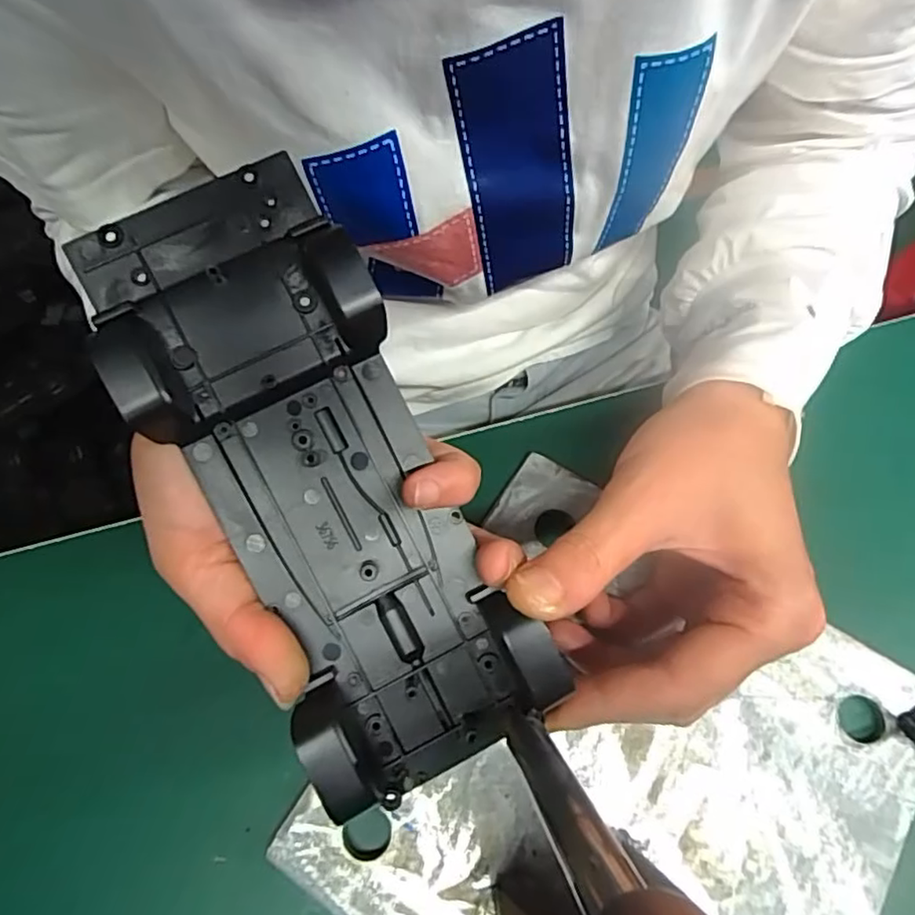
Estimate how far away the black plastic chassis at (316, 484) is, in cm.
18.7
